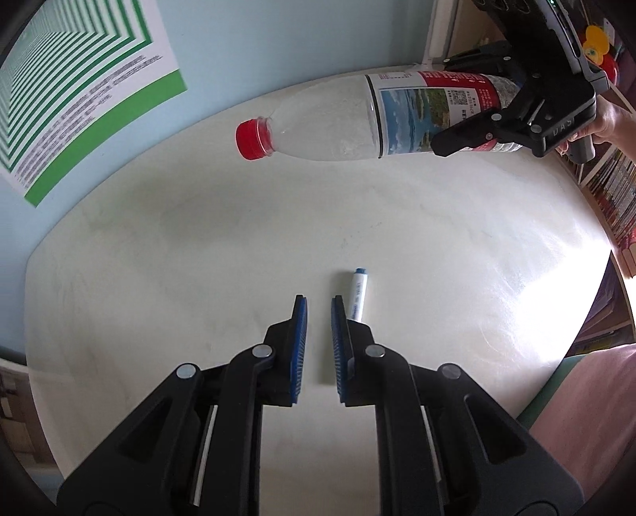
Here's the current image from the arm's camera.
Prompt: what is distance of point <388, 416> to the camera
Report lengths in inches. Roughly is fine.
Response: 2 inches

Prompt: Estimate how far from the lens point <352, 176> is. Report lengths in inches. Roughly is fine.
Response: 11 inches

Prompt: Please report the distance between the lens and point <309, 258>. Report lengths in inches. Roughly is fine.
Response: 9 inches

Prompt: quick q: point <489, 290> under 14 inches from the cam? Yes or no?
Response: yes

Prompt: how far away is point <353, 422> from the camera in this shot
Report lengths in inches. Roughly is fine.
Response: 7 inches

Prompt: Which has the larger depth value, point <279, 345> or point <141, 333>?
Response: point <141, 333>

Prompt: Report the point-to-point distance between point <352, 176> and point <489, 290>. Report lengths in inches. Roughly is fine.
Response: 8 inches

